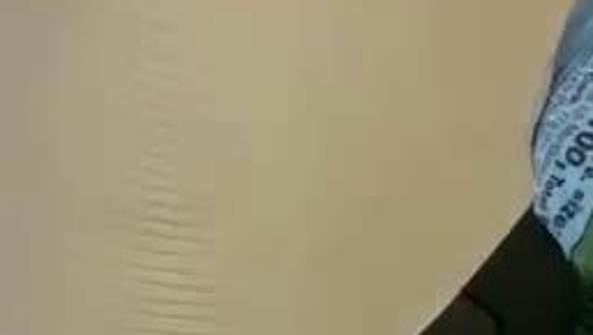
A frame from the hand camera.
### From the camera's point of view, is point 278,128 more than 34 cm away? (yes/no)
No

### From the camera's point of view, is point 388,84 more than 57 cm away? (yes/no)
No

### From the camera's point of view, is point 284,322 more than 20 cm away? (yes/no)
Yes

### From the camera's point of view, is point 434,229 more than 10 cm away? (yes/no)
Yes

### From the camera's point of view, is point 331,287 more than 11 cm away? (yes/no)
Yes

